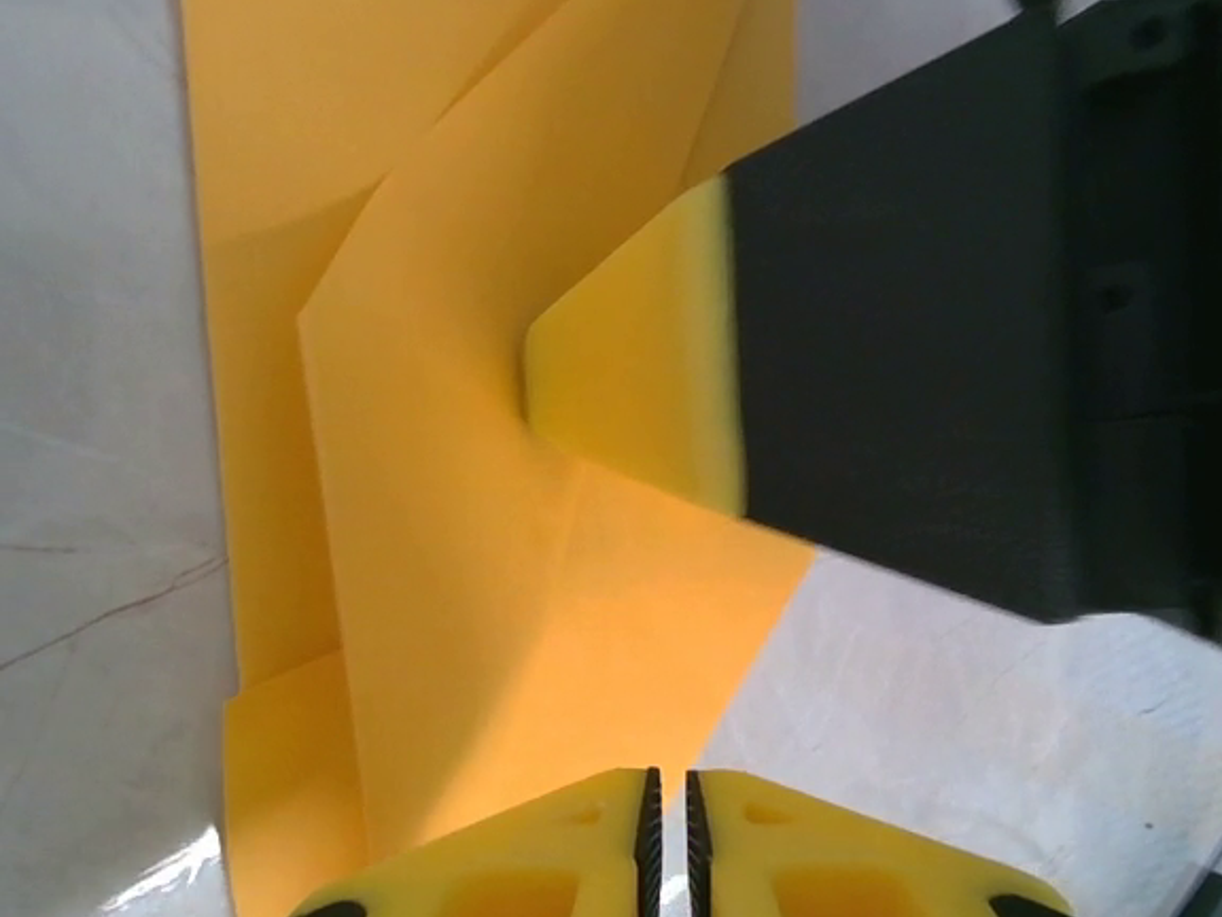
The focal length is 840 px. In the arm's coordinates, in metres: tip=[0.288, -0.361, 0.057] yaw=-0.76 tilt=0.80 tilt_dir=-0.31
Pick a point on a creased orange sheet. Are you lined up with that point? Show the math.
Creased orange sheet: pixel (421, 153)
Where the gripper would land if it went straight down: (499, 717)
Offset right in the image ≈ -0.009 m
Offset up in the image ≈ 0.075 m
Image right, in the arm's axes = (cos(yaw), sin(yaw)) = (cos(-0.76), sin(-0.76)) = (0.725, -0.689)
Image up, in the arm's axes = (-sin(yaw), cos(yaw)) = (0.689, 0.725)
Move = offset right · image right + offset up · image up = -0.009 · (0.725, -0.689) + 0.075 · (0.689, 0.725) = (0.045, 0.061) m
New position = tip + move = (0.288, -0.361) + (0.045, 0.061) = (0.333, -0.300) m
Distance to move = √(0.045² + 0.061²) = 0.076 m
Lined up (within 0.02 m)? 0.076 ≥ 0.02, so no
